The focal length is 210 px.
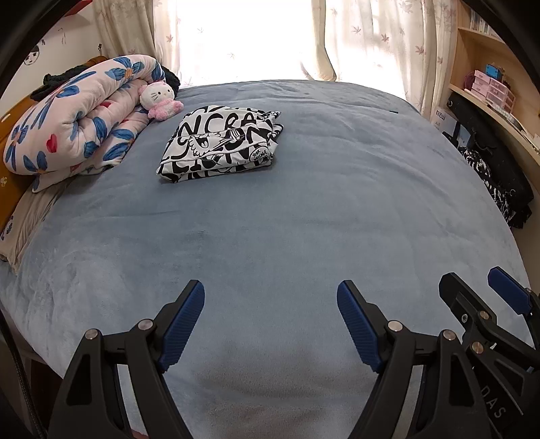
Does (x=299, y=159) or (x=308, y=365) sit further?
(x=299, y=159)

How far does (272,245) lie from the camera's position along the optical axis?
34.6 cm

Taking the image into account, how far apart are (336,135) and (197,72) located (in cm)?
111.3

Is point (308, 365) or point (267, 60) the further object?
point (267, 60)

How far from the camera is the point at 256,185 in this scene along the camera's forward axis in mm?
431

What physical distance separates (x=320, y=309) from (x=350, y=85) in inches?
44.19

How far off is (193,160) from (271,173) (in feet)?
0.614

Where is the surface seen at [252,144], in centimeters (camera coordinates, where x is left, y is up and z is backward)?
(3.9, 19.9, -45.1)

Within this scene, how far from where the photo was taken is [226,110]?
1.819 ft

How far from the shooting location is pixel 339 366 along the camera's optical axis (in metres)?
0.225

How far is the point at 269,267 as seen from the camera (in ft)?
1.057

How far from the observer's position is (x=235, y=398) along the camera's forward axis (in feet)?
0.657

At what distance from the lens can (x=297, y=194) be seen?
0.416 metres

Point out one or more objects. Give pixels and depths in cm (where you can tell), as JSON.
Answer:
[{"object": "black-and-white lettered garment", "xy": [221, 144], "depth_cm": 46.4}, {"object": "blue bed", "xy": [287, 220], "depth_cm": 37.6}, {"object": "rolled floral quilt", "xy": [74, 114]}, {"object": "white plush toy", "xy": [158, 100], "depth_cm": 67.0}]

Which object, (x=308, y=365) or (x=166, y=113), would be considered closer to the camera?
(x=308, y=365)

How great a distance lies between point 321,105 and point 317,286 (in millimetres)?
677

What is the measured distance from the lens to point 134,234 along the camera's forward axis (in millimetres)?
354

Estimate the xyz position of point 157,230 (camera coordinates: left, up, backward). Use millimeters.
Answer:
(216, -1, -361)
